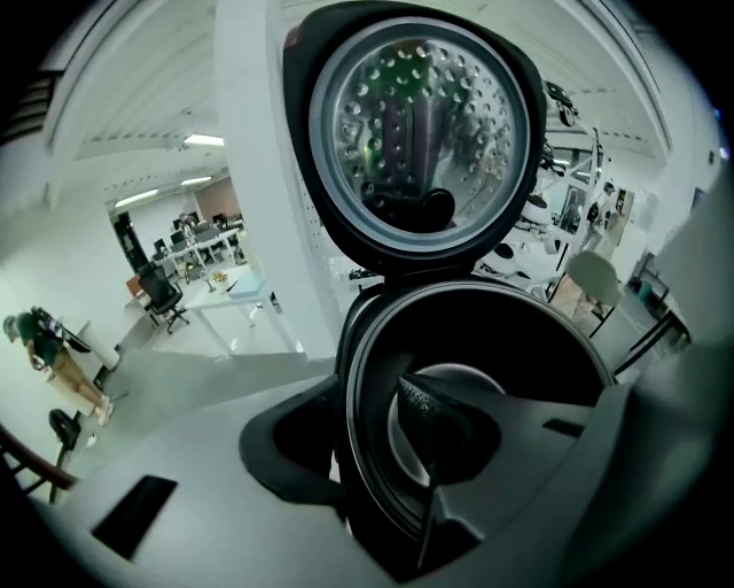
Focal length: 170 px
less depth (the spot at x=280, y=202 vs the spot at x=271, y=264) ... the spot at x=280, y=202
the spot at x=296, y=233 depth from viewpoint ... 65 centimetres
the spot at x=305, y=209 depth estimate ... 70 centimetres
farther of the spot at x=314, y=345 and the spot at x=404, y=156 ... the spot at x=314, y=345
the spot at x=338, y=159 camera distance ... 13 centimetres
